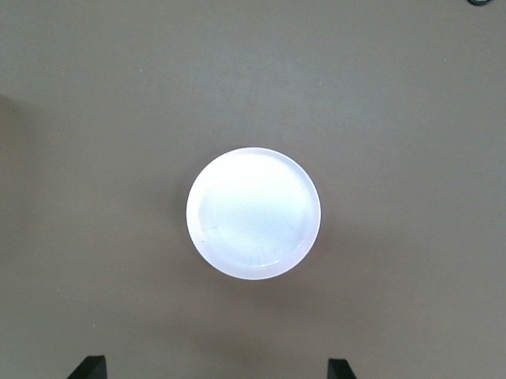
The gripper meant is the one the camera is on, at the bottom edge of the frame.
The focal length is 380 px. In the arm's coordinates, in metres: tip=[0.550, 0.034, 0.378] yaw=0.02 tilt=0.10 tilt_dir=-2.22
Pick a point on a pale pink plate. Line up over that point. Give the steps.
Pale pink plate: pixel (253, 214)
Where the gripper would land: (252, 220)
Error right in the picture ≈ 0.001 m
Error up in the picture ≈ 0.009 m
Picture right, in the arm's axes = (cos(yaw), sin(yaw)) = (cos(0.02), sin(0.02)) = (1.000, 0.020)
Picture up, in the arm's axes = (-sin(yaw), cos(yaw)) = (-0.020, 1.000)
Move = error right × picture right + error up × picture up = 0.001 × (1.000, 0.020) + 0.009 × (-0.020, 1.000) = (0.001, 0.009) m
Target = tip + move = (0.550, 0.034) + (0.001, 0.009) = (0.551, 0.043) m
Distance to move = √(0.001² + 0.009²) = 0.009 m
Lined up before the move (within 0.02 m)? 0.009 < 0.02, so yes
